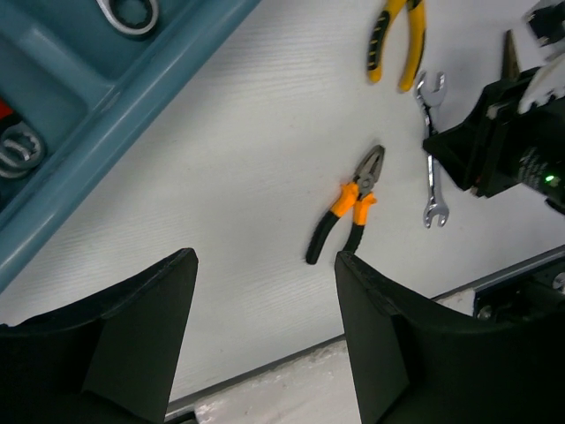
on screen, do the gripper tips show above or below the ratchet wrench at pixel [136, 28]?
Below.
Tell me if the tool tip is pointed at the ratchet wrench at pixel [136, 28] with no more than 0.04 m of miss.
No.
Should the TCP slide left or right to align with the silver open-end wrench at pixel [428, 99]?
Right.
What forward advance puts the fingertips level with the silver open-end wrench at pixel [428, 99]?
0.244 m.
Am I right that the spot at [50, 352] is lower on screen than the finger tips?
Yes.
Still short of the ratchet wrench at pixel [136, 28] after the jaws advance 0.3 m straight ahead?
No.
